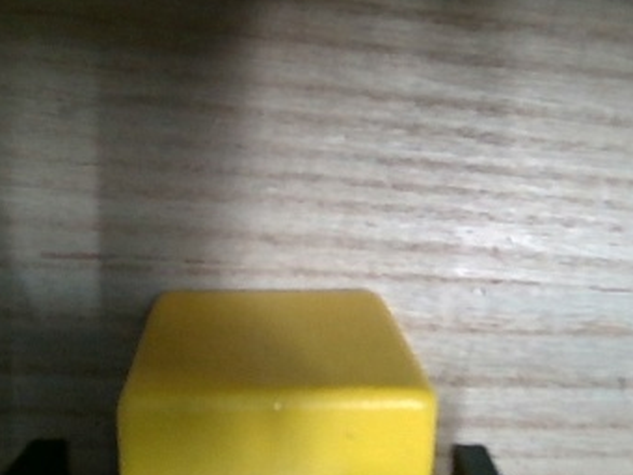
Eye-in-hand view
how far away is pixel (373, 162) from the camera in this shot
151 mm

What distance separates pixel (317, 140) from the camera?
148 mm

Find the yellow block. Give the pixel, then the depth in millimetres.
(276, 464), 117 mm

